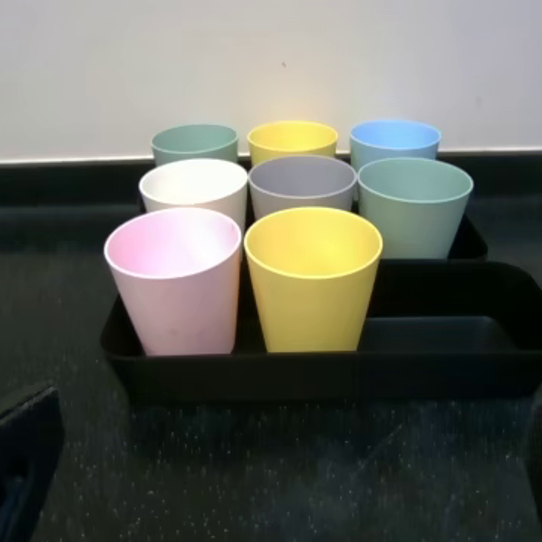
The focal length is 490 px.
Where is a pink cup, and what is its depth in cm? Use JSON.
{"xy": [173, 250], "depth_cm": 33.0}
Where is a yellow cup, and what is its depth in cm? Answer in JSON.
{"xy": [313, 246], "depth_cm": 33.8}
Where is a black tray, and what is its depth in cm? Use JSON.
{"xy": [467, 336], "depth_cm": 34.9}
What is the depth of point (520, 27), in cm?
50.4
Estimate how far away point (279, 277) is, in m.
0.272
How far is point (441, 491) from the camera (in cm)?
25.4
